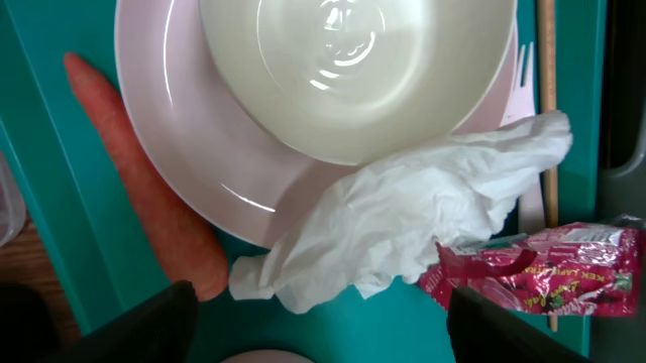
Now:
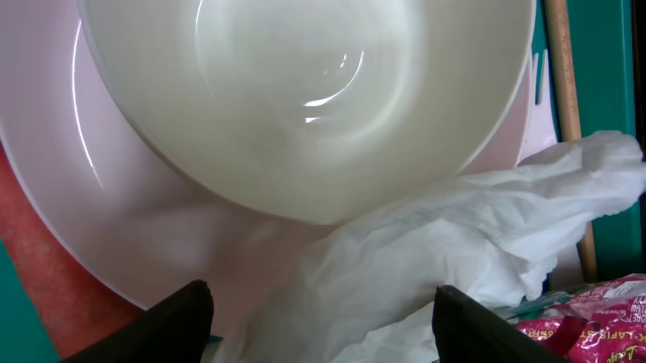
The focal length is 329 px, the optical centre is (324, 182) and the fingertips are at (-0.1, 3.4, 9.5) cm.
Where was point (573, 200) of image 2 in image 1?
[520, 154]
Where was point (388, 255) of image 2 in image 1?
[396, 186]
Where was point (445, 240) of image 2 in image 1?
[435, 182]
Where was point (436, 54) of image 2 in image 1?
[442, 44]
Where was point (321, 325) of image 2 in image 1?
[348, 230]
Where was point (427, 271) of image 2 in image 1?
[421, 198]
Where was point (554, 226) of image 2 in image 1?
[511, 175]
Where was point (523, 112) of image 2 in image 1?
[506, 90]
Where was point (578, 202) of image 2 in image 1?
[523, 156]
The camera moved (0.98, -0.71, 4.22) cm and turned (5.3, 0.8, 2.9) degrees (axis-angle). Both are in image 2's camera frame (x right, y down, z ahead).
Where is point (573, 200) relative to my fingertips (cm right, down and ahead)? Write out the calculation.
Match in image 1: (520, 154)
Lens distortion: small
Without the rotation = (520, 154) rotated by (-5.3, -0.8, -2.9) degrees = (512, 175)
Parallax in x = 512 - 573 = -61 px
Pixels from centre = 512 - 324 = 188 px
Depth = (focal length × move right - pixels from centre × move ahead) / parallax = (329 × 0.98 - 188 × 4.22) / (-61) = (322.42 - 793.36) / (-61) = -470.94 / (-61) = 7.7 cm
Right of the camera = (x - centre x) × depth / focal length = (573 - 324) × 7.7 / 329 = 5.8 cm
Down from the camera = (y - centre y) × depth / focal length = (200 - 182) × 7.7 / 329 = 0.4 cm
From the fingertips = (right, down, depth) - fingertips = (5.8, 0.4, 7.7) - (-0.1, 3.4, 9.5) = (5.9, -3.0, -1.8) cm
Between the fingers? no
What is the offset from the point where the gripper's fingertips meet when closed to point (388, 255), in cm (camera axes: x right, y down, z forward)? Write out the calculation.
Match in image 1: (396, 186)
Lens distortion: small
Without the rotation = (396, 186) rotated by (-5.3, -0.8, -2.9) degrees = (392, 213)
Parallax in y = 213 - 255 = -42 px
Pixels from centre = 213 - 182 = 31 px
Depth = (focal length × move down - pixels from centre × move ahead) / parallax = (329 × (-0.71) - 31 × 4.22) / (-42) = (-233.59 - 130.82) / (-42) = -364.41 / (-42) = 8.7 cm
Right of the camera = (x - centre x) × depth / focal length = (388 - 324) × 8.7 / 329 = 1.7 cm
Down from the camera = (y - centre y) × depth / focal length = (255 - 182) × 8.7 / 329 = 1.9 cm
From the fingertips = (right, down, depth) - fingertips = (1.7, 1.9, 8.7) - (-0.1, 3.4, 9.5) = (1.8, -1.5, -0.8) cm
Between the fingers? maybe
